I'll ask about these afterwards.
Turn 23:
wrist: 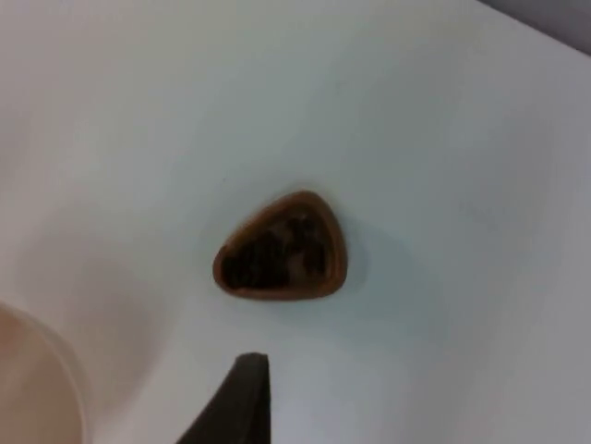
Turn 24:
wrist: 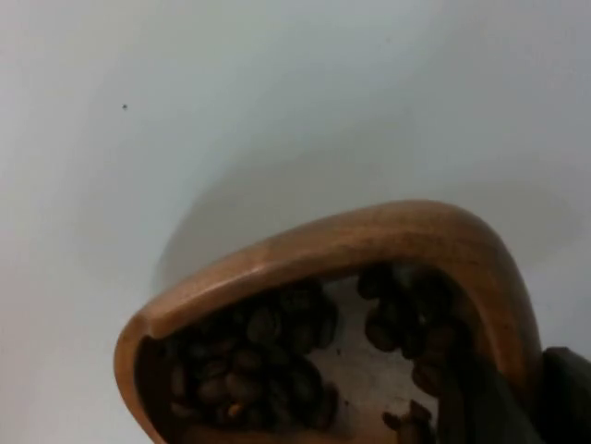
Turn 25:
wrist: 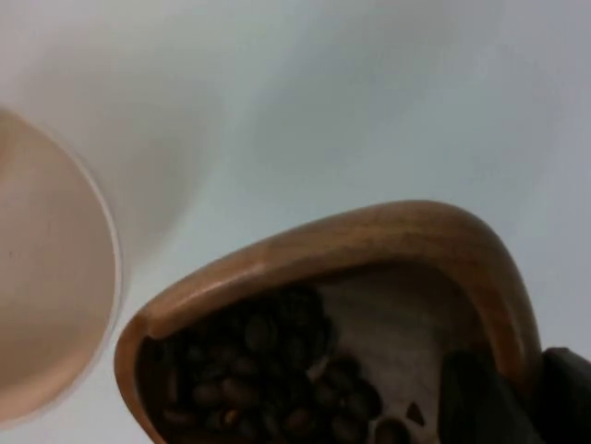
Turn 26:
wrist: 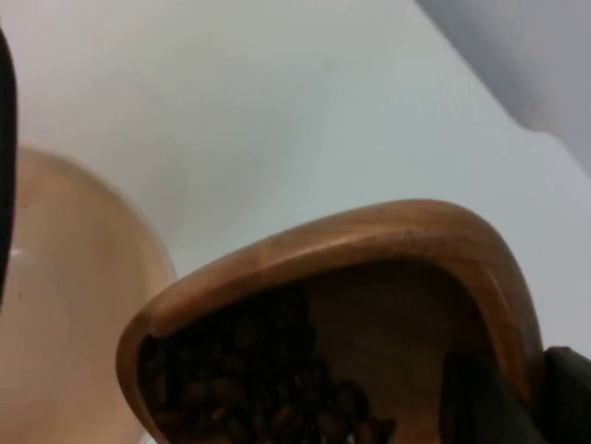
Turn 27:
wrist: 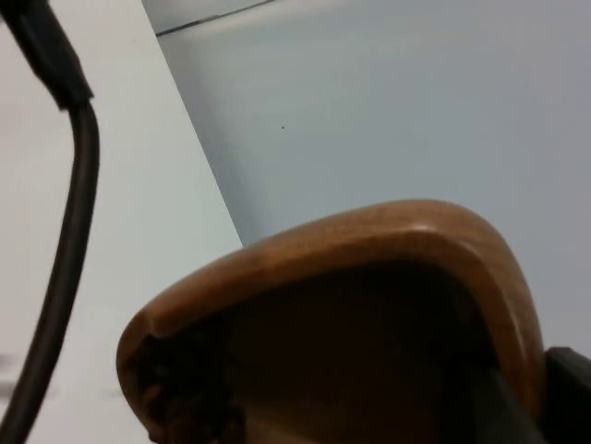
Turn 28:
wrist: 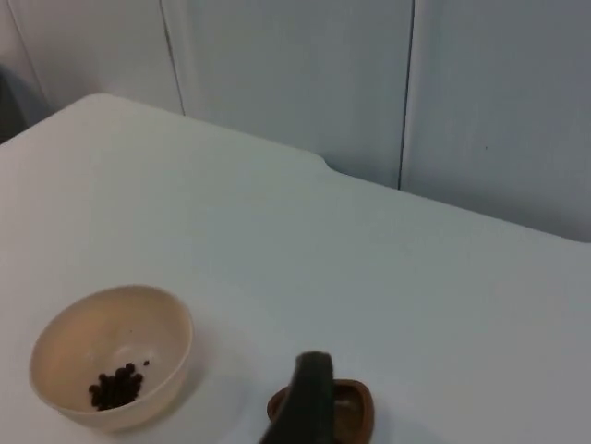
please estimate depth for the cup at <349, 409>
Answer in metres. 0.502 m
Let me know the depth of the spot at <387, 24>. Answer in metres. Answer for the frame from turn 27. 0.446 m
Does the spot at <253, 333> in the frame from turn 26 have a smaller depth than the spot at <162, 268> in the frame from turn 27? Yes
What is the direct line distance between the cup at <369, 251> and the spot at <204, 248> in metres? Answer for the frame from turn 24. 0.069 m
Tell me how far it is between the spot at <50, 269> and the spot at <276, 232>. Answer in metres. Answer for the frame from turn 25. 0.148 m
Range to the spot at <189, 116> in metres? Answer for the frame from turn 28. 0.959 m
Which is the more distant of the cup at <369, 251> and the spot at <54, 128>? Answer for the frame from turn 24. The spot at <54, 128>
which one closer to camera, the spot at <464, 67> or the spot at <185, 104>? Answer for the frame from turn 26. The spot at <185, 104>
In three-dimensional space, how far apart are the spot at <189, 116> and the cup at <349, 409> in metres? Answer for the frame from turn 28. 0.624 m
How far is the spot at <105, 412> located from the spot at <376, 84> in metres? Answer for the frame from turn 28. 0.498 m
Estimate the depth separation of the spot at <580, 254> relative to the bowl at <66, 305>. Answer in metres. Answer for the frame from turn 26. 0.224 m
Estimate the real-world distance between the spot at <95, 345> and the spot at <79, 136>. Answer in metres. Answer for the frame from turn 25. 0.135 m
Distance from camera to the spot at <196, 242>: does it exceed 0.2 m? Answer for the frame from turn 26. Yes
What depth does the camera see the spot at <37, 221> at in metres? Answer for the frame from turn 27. 0.389 m
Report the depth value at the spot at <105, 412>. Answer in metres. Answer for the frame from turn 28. 0.452 m
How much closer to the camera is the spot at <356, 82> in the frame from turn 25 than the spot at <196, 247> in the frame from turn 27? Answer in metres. 0.172 m
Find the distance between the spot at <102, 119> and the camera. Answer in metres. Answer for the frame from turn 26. 0.363 m
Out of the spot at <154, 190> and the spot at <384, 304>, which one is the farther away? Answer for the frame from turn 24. The spot at <154, 190>
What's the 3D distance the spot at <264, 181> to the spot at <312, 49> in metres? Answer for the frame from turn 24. 0.038 m
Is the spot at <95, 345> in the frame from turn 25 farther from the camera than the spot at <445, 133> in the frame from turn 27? No
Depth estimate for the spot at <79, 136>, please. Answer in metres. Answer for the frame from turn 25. 0.367 m
